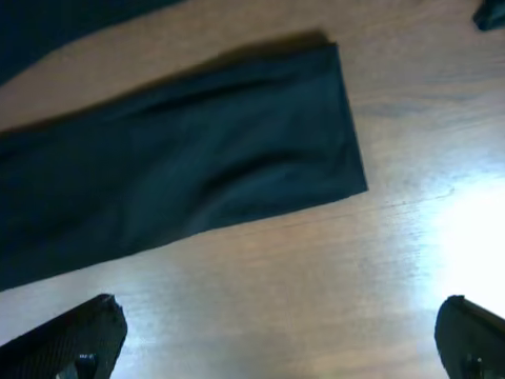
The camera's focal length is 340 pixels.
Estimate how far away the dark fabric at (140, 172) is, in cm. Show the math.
Actual size ≈ 13.0 cm
Opposite edges: (121, 99), (160, 245)
Size in pixels = √((160 − 121)² + (245 − 99)²) = 151 px
Distance from the camera = focal length × actual size ÷ size in pixels = 340 × 13.0 ÷ 151 = 29.3 cm
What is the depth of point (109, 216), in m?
0.307
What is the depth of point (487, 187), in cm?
27.9
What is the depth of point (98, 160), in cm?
29.2
